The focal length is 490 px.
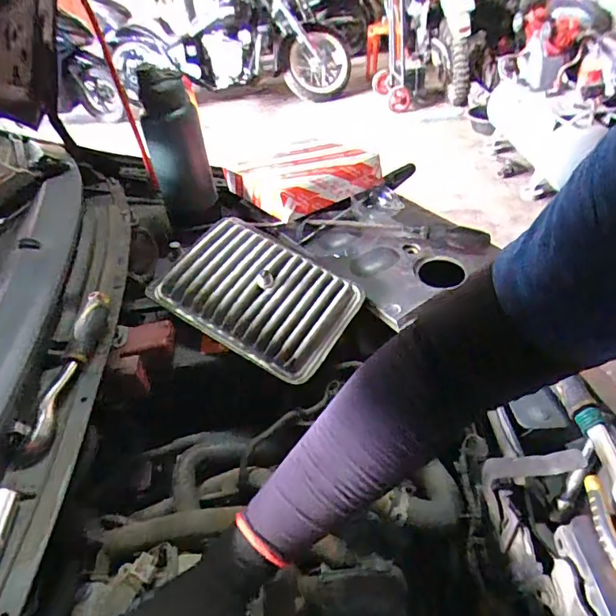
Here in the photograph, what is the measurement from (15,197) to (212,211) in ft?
0.911

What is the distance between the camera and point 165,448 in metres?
0.626

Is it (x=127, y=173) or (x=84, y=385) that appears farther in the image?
(x=127, y=173)

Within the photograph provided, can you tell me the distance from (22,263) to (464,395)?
1.622ft

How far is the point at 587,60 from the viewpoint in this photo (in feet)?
7.087

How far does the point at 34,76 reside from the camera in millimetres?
739

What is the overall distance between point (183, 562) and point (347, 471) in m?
0.261

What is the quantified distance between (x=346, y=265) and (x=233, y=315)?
183 mm

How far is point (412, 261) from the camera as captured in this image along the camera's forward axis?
695mm

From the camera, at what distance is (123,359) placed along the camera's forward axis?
585 millimetres

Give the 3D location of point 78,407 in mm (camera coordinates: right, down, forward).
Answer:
(-210, 91, 452)

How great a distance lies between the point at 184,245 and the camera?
0.794 m

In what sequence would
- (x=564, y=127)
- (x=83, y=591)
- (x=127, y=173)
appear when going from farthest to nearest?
(x=564, y=127) > (x=127, y=173) > (x=83, y=591)

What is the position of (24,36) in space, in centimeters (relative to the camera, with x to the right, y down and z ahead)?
(-38.3, -36.8, 66.7)

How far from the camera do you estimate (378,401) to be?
1.269 ft

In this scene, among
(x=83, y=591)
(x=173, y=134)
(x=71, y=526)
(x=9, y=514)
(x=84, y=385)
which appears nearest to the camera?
(x=9, y=514)

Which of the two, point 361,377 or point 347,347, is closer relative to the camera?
point 361,377

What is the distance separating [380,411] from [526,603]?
0.868 feet

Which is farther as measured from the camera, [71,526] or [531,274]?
[71,526]

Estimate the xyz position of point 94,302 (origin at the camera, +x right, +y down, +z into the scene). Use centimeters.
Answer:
(-22.2, -0.6, 51.4)

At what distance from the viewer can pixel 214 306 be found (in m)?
0.610

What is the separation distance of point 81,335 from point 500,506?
1.460ft

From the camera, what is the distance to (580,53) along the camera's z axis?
2.246m
